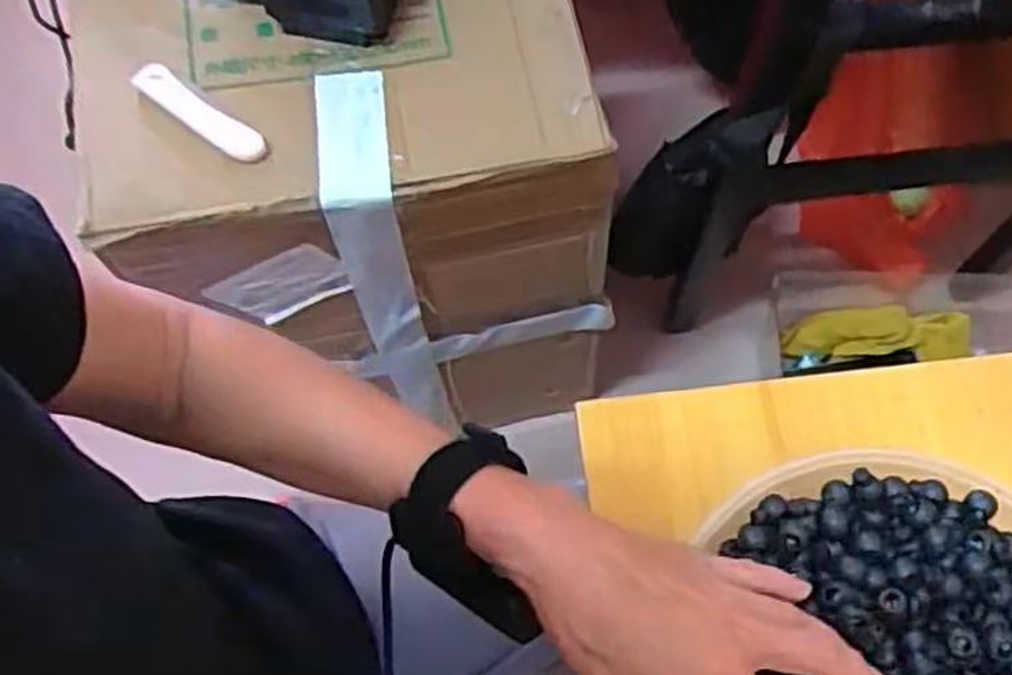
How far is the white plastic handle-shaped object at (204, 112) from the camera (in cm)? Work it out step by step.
Edge pixels: (137, 70), (264, 160)
True span ~ 9.7 cm
Span in pixels = sqrt((264 - 137)**2 + (160 - 70)**2) = 156 px
Focal length ~ 910 px
Distance = focal length * true span / span in pixels = 910 * 9.7 / 156 = 56.6 cm
